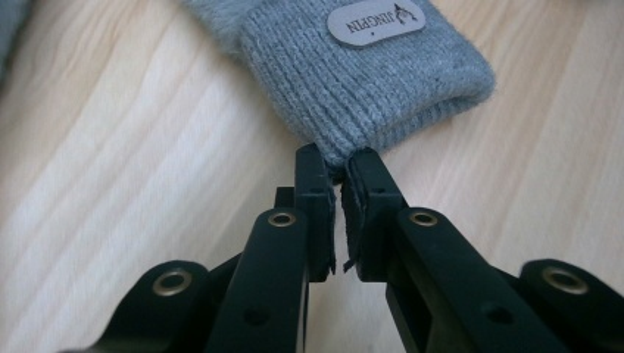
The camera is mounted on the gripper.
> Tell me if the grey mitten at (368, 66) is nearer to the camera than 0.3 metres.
Yes
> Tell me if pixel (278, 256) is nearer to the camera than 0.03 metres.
No
